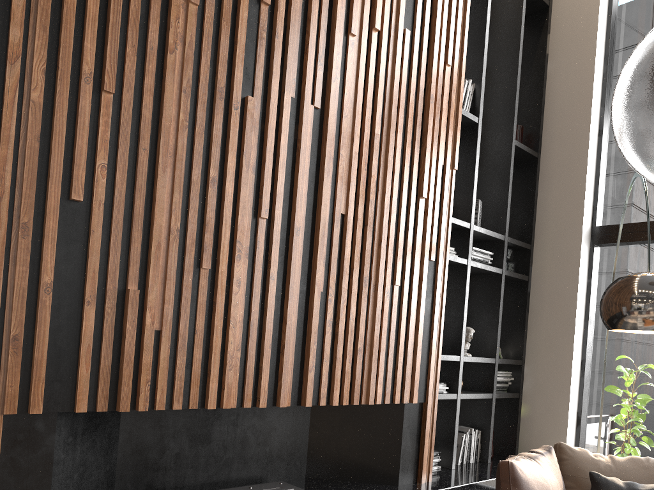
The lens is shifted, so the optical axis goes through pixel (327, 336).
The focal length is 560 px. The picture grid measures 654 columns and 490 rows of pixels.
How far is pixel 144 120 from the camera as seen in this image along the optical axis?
2.36 m

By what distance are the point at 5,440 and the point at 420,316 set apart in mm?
2451

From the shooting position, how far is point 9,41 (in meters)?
2.01

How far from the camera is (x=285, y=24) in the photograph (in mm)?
2851

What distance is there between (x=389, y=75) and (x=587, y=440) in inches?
134

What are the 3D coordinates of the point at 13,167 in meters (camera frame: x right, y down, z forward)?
(-1.15, -0.62, 2.05)

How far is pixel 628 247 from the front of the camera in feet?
15.2

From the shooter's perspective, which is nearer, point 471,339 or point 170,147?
point 170,147

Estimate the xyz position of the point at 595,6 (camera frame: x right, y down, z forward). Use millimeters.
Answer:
(2256, -2774, 4696)

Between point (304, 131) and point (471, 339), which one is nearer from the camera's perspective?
point (304, 131)

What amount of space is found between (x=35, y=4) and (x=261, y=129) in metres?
1.06

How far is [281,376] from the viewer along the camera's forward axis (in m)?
2.91

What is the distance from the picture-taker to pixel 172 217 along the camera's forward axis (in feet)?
8.09

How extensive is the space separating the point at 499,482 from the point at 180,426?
167cm

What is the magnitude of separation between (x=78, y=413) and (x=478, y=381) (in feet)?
10.9

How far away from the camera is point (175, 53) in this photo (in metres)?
2.43

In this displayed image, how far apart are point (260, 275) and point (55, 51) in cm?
125

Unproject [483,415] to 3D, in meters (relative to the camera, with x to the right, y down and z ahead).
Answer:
(1.31, 0.67, 4.68)

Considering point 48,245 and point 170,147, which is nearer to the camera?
point 48,245

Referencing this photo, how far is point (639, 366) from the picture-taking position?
4.52m

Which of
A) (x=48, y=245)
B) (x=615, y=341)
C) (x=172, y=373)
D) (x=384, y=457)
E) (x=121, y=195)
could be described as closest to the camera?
(x=48, y=245)

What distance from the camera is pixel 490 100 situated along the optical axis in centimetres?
483

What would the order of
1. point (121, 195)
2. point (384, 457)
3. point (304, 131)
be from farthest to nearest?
point (384, 457) → point (304, 131) → point (121, 195)
